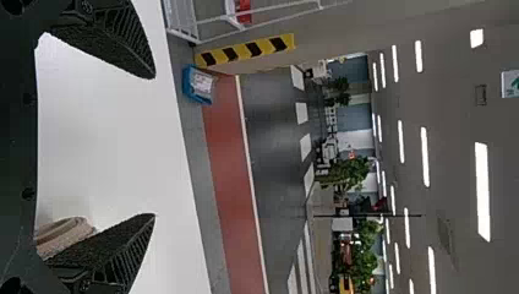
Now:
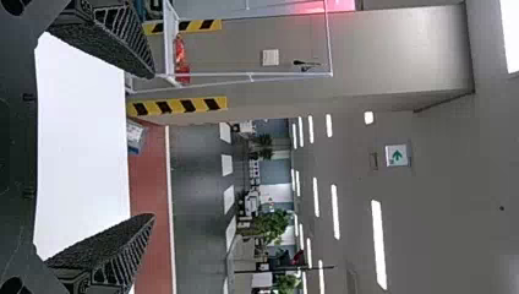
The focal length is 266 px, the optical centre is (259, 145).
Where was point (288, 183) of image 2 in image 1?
[368, 128]
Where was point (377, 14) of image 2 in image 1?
out of view
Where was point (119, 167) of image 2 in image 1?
[165, 99]
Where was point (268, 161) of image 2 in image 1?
[346, 106]
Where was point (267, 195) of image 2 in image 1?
[346, 142]
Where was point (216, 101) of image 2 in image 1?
[282, 39]
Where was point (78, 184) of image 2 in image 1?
[117, 114]
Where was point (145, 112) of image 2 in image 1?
[213, 61]
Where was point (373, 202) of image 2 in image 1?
[478, 145]
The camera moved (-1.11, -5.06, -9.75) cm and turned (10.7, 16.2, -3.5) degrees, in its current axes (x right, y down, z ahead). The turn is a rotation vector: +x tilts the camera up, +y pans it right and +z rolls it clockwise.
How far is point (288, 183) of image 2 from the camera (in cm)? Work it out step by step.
In image 1: (368, 128)
Lens distortion: small
Without the rotation = (368, 128) rotated by (-10.7, -16.2, 3.5) degrees = (287, 182)
Parallax in x = 287 - 288 = -1 px, too small to triangulate
Depth by eye ≈ 1128.0 cm
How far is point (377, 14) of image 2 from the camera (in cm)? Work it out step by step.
In image 1: out of view, so can't triangulate
Depth by eye ≈ 205.3 cm
